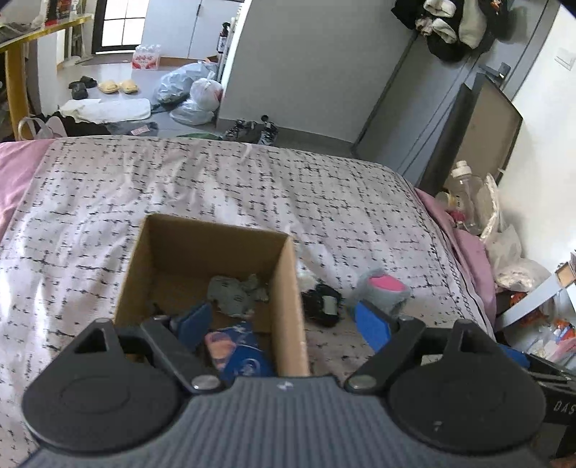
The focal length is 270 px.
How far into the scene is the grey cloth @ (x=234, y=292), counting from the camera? 11.8 inches or so.
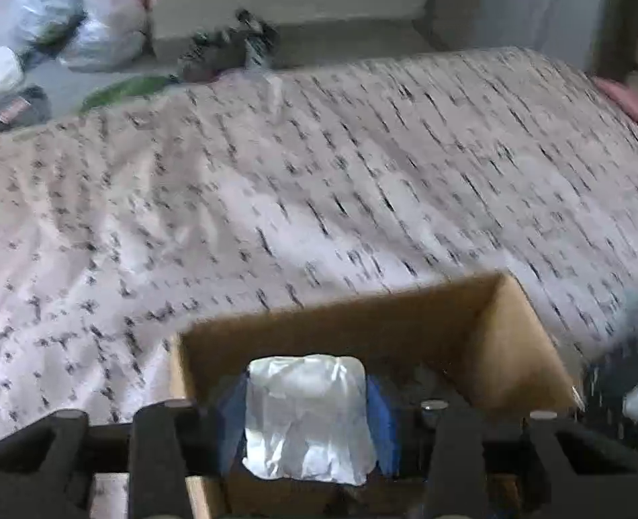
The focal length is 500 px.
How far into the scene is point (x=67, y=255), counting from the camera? 13.1 inches or so.
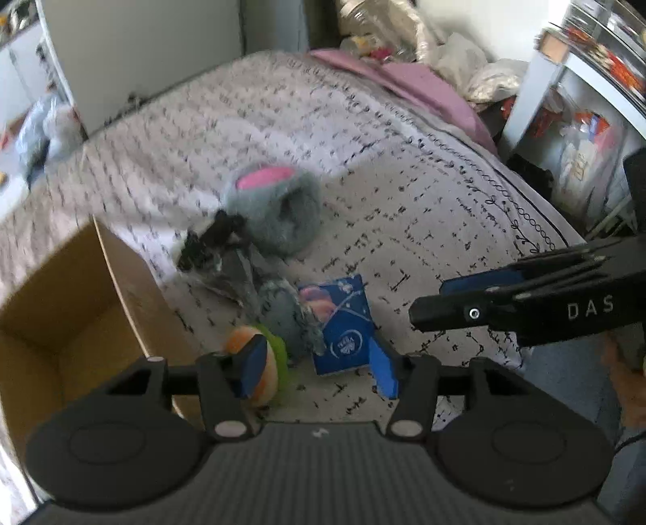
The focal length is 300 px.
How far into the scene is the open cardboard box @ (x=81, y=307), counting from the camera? 8.4 inches or so.
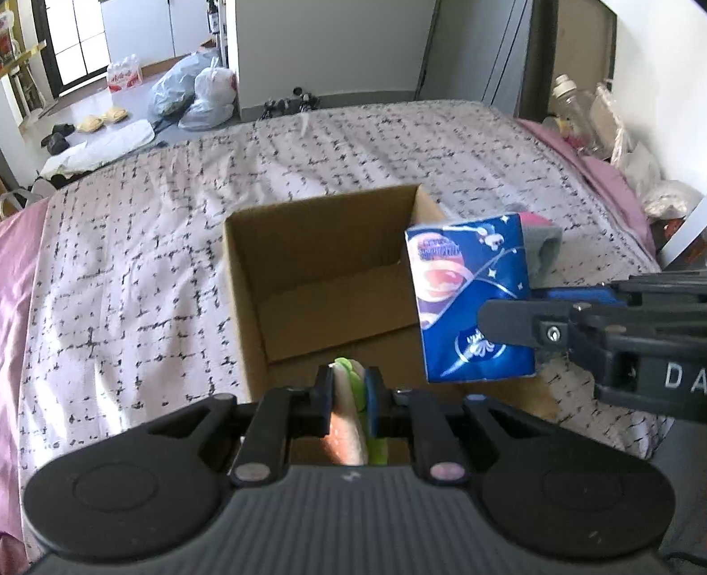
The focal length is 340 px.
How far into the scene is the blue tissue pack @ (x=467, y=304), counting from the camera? 5.4 inches or so.
